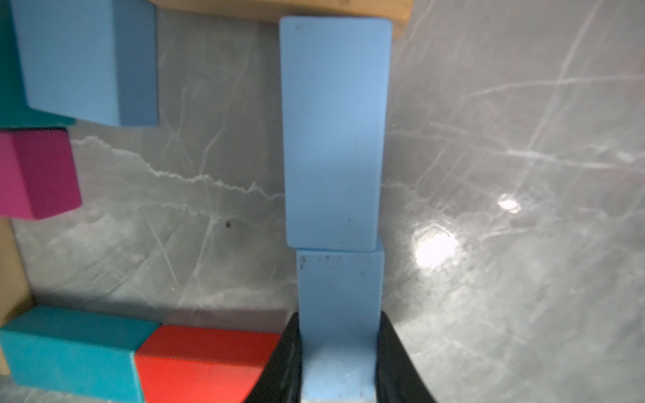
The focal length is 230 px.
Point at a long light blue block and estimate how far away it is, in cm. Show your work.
Position in the image: (339, 277)
Endpoints: (299, 322), (379, 319)
Span in pixels = sqrt((379 - 299)^2 + (322 - 319)^2) = 80 px
Physical span ≈ 2.8 cm
Distance = focal length * physical span / span in pixels = 230 * 2.8 / 80 = 8.1 cm
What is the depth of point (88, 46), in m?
0.061
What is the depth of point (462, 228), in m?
0.082
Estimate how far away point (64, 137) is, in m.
0.082
